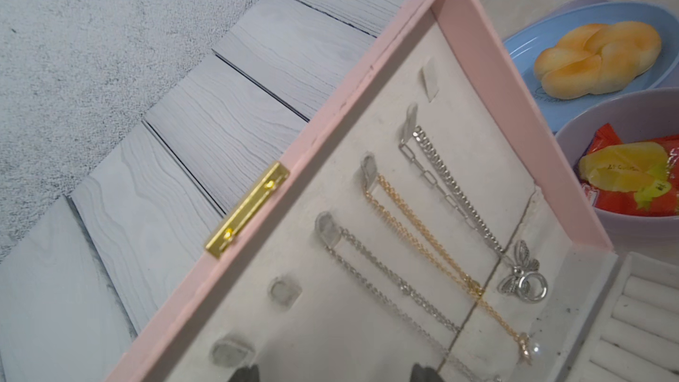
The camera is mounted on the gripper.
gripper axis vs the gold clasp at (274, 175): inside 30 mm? no
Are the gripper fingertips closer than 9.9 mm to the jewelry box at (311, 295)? no
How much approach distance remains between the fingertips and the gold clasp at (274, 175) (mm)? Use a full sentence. Along where the gripper points, the separation between its tips and the gold clasp at (274, 175) is 22 mm.
